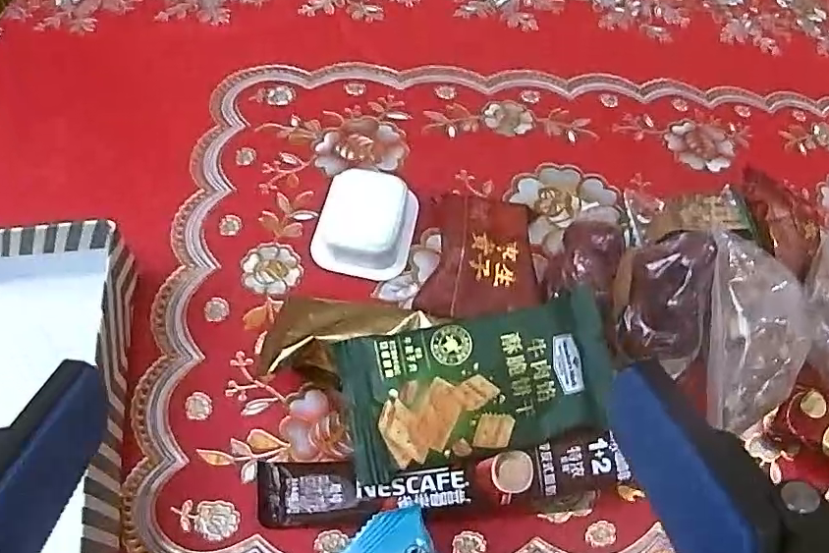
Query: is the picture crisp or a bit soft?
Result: a bit soft and grainy
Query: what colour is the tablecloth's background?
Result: bright red
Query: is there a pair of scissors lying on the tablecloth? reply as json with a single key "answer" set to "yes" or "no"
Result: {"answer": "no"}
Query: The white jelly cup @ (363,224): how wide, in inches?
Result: A grasp on the white jelly cup @ (363,224) requires a jaw opening of about 1.7 inches.
